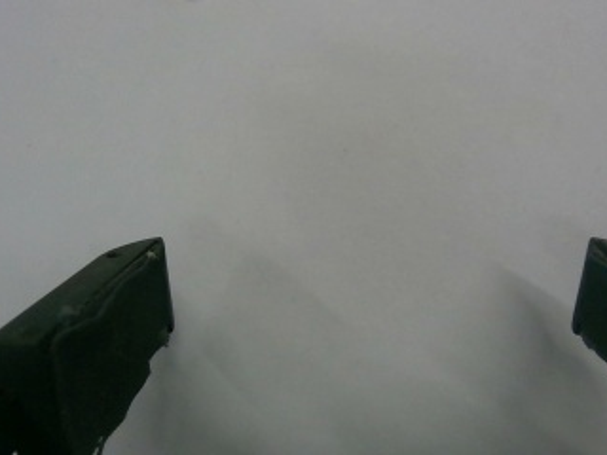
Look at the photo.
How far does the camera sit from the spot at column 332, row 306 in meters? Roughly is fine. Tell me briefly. 0.11m.
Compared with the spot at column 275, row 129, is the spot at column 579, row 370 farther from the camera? no
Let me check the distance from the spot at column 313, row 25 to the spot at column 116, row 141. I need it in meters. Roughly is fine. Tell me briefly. Best guess: 0.08m.
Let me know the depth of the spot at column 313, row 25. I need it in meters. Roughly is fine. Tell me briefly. 0.14m, roughly.
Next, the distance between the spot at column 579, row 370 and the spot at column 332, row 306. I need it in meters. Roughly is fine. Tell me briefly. Around 0.07m.
